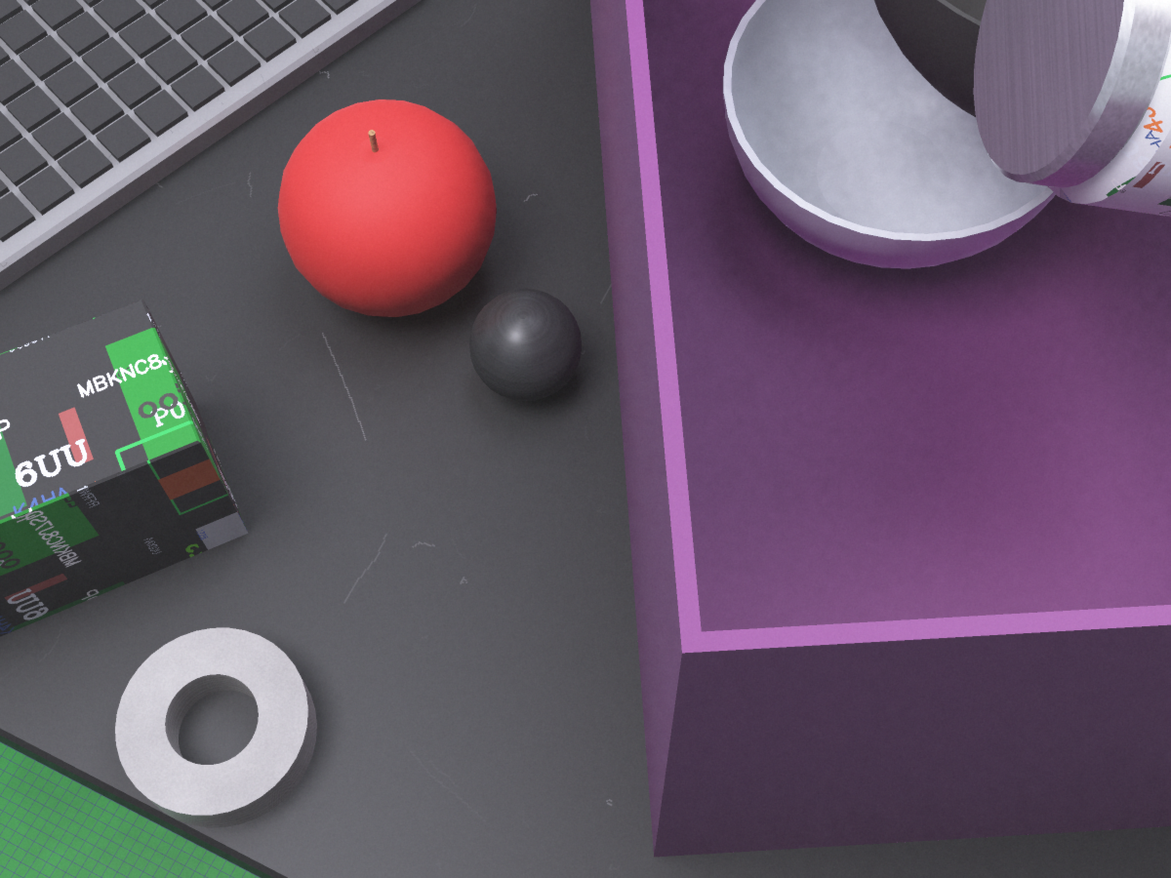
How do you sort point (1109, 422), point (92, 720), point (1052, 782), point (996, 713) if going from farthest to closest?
point (1109, 422) > point (92, 720) > point (1052, 782) > point (996, 713)

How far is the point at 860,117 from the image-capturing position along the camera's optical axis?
26.36 inches

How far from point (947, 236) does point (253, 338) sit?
27.1cm

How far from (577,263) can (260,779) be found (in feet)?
0.791

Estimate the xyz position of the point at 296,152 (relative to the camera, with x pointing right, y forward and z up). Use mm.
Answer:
(-108, 597, 107)

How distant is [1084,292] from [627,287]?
0.229 metres

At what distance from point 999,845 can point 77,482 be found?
1.090 ft

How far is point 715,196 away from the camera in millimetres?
658

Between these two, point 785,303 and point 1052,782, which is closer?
point 1052,782

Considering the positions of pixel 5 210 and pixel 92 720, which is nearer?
pixel 92 720

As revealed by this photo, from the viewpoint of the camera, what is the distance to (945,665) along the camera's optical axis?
14.39 inches

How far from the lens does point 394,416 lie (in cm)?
61.9

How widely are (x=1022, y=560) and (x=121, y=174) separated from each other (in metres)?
0.388

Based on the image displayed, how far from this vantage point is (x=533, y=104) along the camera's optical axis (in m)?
0.684

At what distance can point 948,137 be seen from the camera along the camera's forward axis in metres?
0.664

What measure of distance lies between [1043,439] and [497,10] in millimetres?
303

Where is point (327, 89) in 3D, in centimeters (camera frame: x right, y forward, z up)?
(-11.1, 68.8, 15.1)

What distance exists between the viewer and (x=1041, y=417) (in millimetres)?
612

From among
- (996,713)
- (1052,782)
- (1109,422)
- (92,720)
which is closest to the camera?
(996,713)

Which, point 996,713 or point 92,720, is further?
point 92,720

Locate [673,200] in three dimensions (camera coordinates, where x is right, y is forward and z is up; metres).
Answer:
(0.036, 0.658, 0.098)

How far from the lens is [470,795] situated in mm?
554

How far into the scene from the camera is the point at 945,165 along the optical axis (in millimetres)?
659
